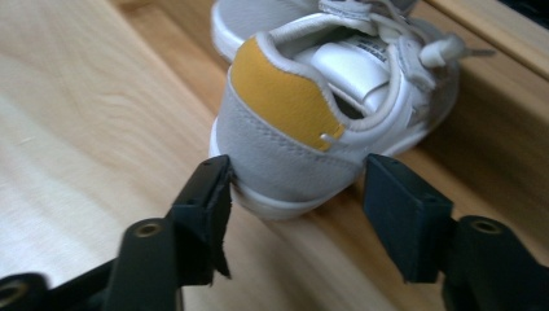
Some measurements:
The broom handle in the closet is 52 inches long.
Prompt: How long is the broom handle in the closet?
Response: 52 inches

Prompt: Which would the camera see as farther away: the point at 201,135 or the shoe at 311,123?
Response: the point at 201,135

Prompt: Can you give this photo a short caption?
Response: Gripper at the heel of a sneaker

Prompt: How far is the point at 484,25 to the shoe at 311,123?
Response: around 24.4 cm

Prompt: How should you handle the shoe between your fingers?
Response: Grip the heel gently but firmly so it doesn't slip or get crushed.

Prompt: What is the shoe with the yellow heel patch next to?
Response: It is next to another shoe, which is just behind it.

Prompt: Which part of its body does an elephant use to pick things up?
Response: An elephant uses its trunk to pick things up.

